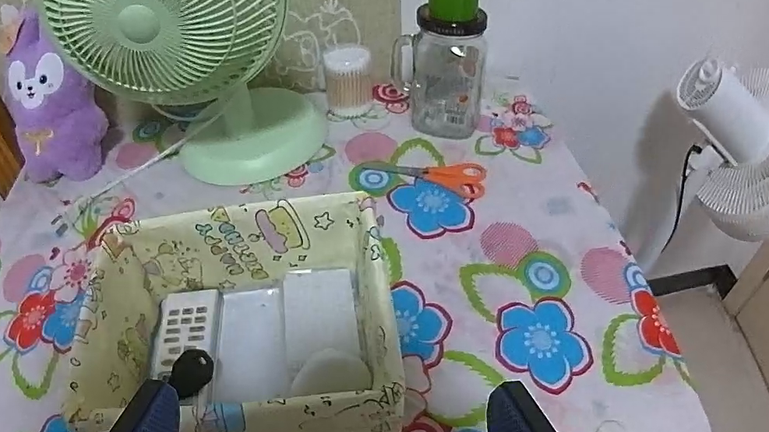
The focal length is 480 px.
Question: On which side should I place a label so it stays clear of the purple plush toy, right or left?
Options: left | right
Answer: right

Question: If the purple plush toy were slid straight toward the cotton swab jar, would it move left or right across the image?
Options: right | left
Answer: right

